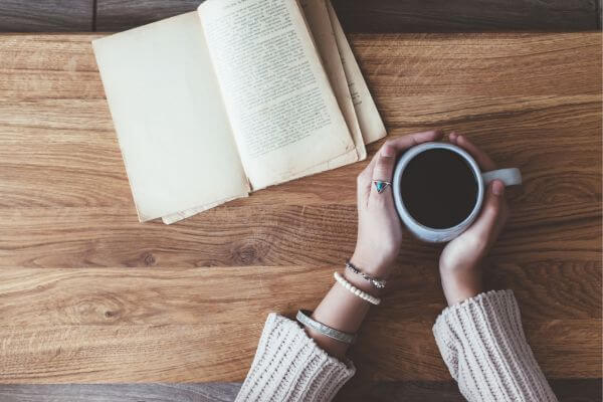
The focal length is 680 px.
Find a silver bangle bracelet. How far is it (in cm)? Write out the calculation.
Pixel: (325, 328)
Edge pixels: (297, 315), (353, 342)
Size in pixels = √((353 − 297)² + (342 − 315)²) = 62 px
Physical size ≈ 6.3 cm
Depth = focal length × physical size / size in pixels = 680 × 6.3 / 62 = 69.1 cm
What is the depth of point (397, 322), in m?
0.72
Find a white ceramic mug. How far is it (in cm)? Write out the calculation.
Pixel: (481, 185)
Edge pixels: (396, 209), (518, 169)
Size in pixels = √((518 − 396)² + (209 − 169)²) = 128 px
Physical size ≈ 11.8 cm
Depth = focal length × physical size / size in pixels = 680 × 11.8 / 128 = 62.7 cm
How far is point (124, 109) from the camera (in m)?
0.74
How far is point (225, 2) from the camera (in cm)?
72.2
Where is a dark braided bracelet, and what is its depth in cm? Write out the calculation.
Pixel: (366, 276)
Edge pixels: (346, 263), (384, 286)
Size in pixels = √((384 − 346)² + (286 − 263)²) = 44 px
Physical size ≈ 4.6 cm
Depth = focal length × physical size / size in pixels = 680 × 4.6 / 44 = 71.1 cm
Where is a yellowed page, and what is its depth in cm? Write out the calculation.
Pixel: (170, 117)
Edge pixels: (144, 26), (194, 205)
Size in pixels = √((194 − 144)² + (205 − 26)²) = 186 px
Physical size ≈ 20.0 cm
Depth = focal length × physical size / size in pixels = 680 × 20.0 / 186 = 73.1 cm
